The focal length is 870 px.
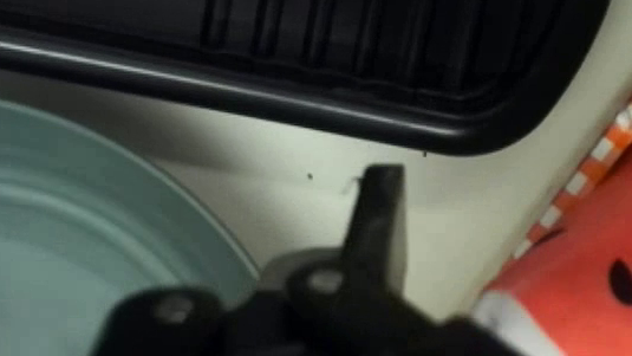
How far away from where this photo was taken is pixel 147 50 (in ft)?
0.983

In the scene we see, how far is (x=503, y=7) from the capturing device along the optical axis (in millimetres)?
298

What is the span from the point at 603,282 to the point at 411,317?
3.19 inches

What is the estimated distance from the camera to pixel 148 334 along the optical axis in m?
0.110

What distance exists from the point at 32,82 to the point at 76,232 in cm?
5.5

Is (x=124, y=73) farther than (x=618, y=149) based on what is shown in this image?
Yes

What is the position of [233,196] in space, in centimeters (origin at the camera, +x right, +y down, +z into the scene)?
(-2.9, 0.6, 32.4)

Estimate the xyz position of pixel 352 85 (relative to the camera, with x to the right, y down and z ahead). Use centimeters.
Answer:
(1.3, -3.2, 29.9)

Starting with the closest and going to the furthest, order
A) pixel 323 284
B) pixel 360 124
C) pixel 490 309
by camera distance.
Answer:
pixel 323 284
pixel 490 309
pixel 360 124

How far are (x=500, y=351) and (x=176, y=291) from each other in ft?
0.144

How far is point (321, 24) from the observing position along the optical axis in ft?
1.010

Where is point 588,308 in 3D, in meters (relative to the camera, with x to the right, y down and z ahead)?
(0.054, 0.026, 0.169)

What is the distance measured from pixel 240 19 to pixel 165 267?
0.091 m

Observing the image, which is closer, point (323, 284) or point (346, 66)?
point (323, 284)

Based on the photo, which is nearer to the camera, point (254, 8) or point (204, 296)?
point (204, 296)

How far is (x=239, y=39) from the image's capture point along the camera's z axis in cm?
31.2

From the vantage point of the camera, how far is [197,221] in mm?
292

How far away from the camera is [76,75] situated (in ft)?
0.971

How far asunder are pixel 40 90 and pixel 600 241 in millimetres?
216

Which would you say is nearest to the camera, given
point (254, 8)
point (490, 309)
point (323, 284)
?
point (323, 284)

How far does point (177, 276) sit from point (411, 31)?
0.390 ft

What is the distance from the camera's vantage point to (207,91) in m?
0.291

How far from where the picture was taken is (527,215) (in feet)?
1.016
